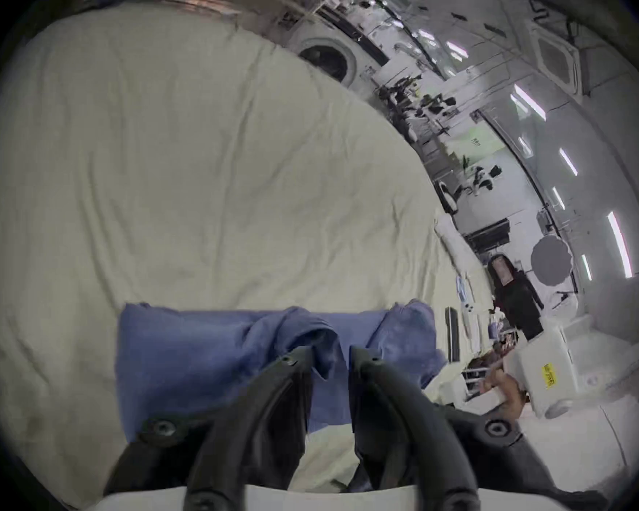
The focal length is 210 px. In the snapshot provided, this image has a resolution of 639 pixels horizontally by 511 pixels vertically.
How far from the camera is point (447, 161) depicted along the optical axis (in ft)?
12.627

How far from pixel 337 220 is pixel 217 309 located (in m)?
0.223

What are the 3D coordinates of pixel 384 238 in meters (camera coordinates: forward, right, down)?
(0.403, 0.131, -0.034)

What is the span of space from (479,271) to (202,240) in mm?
2912

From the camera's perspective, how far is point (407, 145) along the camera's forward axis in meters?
0.965

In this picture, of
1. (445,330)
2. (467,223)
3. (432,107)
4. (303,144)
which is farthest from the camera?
(467,223)

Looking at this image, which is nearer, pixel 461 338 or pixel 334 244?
pixel 334 244

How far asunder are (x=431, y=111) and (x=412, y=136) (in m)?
0.716

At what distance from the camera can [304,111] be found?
0.380m

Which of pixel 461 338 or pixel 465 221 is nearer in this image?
pixel 461 338

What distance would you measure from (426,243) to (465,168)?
4003mm

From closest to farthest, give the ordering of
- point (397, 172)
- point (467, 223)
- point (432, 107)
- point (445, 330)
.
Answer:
point (445, 330) → point (397, 172) → point (432, 107) → point (467, 223)

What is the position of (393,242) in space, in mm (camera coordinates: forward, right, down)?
(423, 157, -27)

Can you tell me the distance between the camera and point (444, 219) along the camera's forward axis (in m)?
0.714

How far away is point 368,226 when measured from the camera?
0.379m

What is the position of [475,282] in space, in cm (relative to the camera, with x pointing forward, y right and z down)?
(166.3, 154.3, 26.4)

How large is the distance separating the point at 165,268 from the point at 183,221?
0.163ft

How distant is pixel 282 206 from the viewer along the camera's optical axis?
259 mm

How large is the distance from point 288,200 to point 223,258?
0.397 ft

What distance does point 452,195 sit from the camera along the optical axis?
3.679 m

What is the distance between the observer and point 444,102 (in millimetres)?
2902

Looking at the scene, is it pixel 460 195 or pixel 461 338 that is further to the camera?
pixel 460 195

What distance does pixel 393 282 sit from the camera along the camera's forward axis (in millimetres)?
371
